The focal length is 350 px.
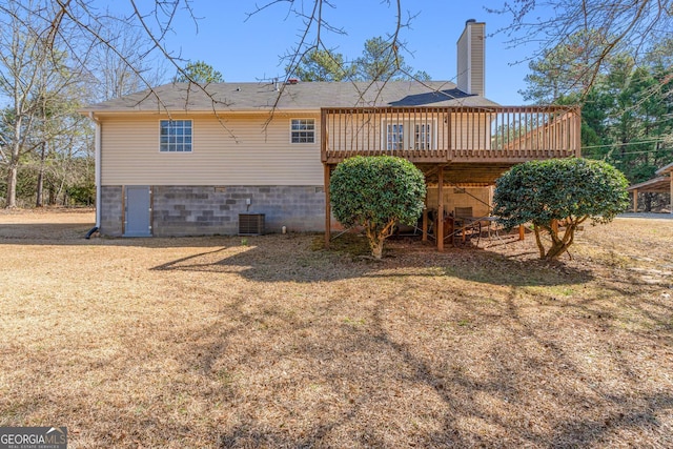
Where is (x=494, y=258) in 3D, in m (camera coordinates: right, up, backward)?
(3.23, -0.69, -7.06)

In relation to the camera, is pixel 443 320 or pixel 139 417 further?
pixel 443 320

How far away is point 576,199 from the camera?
562 centimetres

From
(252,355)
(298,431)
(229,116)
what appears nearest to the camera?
(298,431)

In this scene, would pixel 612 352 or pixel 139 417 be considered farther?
pixel 612 352

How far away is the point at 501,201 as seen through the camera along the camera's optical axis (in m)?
6.44

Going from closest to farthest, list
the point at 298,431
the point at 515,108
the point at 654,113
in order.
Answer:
the point at 298,431 → the point at 515,108 → the point at 654,113

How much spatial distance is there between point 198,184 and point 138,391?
903 centimetres

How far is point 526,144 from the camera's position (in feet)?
23.6

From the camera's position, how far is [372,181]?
243 inches

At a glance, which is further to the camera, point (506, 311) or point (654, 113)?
point (654, 113)

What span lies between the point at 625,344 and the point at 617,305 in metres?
1.42

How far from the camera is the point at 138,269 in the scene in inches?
244

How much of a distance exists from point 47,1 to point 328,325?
11.4ft

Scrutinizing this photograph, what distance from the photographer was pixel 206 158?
10594 millimetres

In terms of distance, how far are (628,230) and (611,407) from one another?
10.2m

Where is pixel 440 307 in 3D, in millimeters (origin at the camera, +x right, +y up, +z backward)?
(1268, -1017, -4234)

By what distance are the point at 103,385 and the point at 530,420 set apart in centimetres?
291

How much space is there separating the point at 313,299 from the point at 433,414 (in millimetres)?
2550

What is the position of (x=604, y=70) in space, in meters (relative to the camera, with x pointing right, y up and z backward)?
(3.06, 1.76, -3.96)

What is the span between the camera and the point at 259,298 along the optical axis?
15.1ft

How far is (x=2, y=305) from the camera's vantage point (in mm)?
4113

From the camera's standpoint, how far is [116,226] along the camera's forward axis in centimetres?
1064
